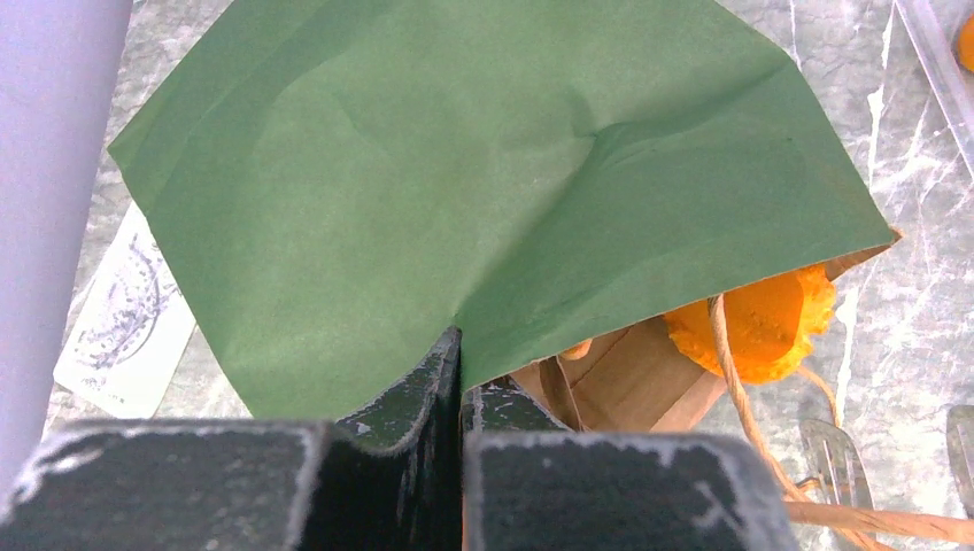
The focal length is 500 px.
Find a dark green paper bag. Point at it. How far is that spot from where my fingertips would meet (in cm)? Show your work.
Where the fingertips would meet: at (465, 336), depth ~ 14.9 cm
Dark green paper bag: at (518, 169), depth ~ 17.6 cm
Ahead = object depth - fingertip depth = 17.6 - 14.9 = 2.7 cm
Right of the fingertips ~ 1.8 cm
Down from the fingertips ~ -5.6 cm
Distance = sqrt(ahead**2 + right**2 + down**2) = sqrt(2.7**2 + 1.8**2 + (-5.6)**2) = 6.5 cm
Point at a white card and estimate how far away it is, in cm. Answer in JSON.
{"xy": [126, 343], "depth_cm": 33.8}
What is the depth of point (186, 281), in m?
0.206
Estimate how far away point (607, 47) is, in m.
0.174
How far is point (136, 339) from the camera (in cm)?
33.7
